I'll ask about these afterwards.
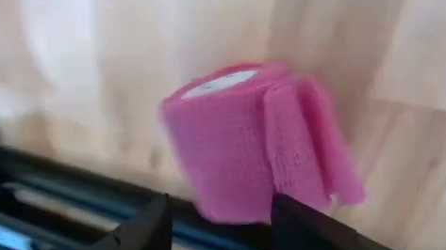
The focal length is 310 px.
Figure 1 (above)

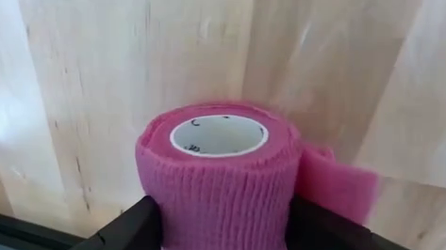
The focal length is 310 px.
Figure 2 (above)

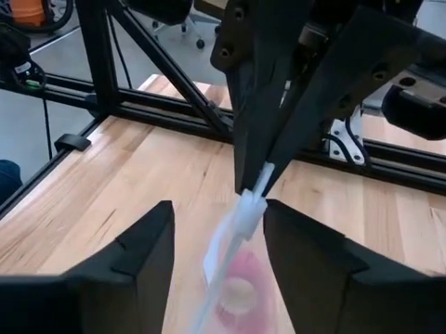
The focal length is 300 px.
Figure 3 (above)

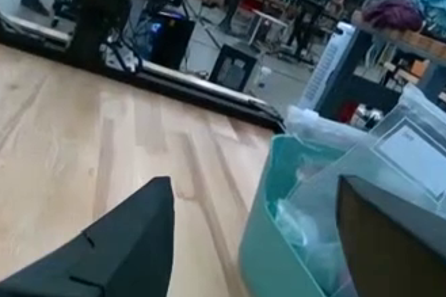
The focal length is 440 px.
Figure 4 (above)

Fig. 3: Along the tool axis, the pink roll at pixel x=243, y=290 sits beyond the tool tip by 0.16 meters.
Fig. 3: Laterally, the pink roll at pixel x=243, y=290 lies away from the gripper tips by 0.05 meters to the right.
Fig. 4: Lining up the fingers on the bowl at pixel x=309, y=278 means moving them 0.05 meters to the right and 0.15 meters down.
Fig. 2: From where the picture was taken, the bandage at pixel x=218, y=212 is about 0.09 meters away.
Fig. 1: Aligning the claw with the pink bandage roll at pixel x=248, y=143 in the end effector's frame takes 0.01 meters to the right and 0.02 meters up.
